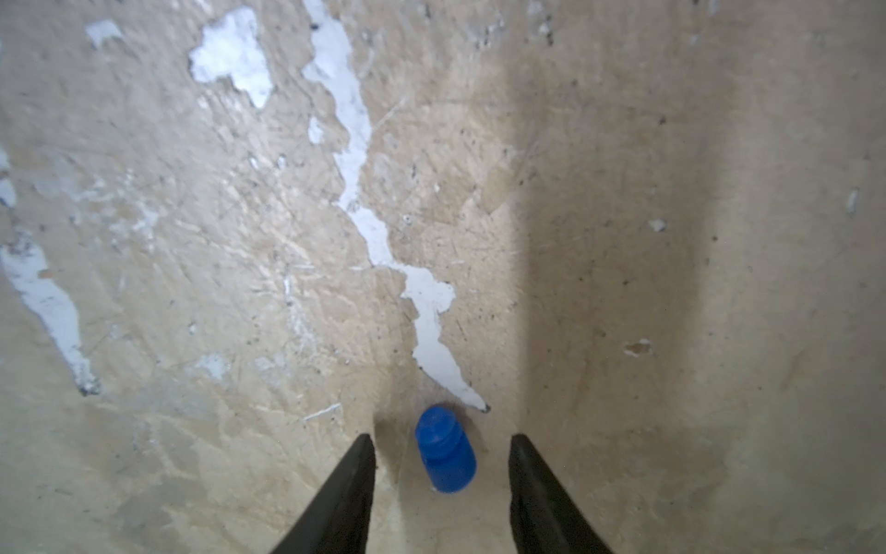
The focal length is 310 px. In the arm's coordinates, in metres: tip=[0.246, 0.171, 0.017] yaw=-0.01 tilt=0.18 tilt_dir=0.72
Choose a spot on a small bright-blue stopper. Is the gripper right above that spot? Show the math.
Small bright-blue stopper: at (445, 451)
Going straight down, the gripper lands at: (443, 453)
Offset right in the image ≈ 0.000 m
Offset up in the image ≈ 0.004 m
Image right, in the arm's axes = (cos(yaw), sin(yaw)) = (cos(-0.01), sin(-0.01)) = (1.000, -0.010)
Image up, in the arm's axes = (-sin(yaw), cos(yaw)) = (0.010, 1.000)
Move = offset right * image right + offset up * image up = 0.000 * (1.000, -0.010) + 0.004 * (0.010, 1.000) = (0.000, 0.004) m
Goal = tip + move = (0.246, 0.171) + (0.000, 0.004) = (0.246, 0.175) m
Length of the move = sqrt(0.000^2 + 0.004^2) = 0.004 m
Lined up (within 0.02 m)? 0.004 < 0.02, so yes
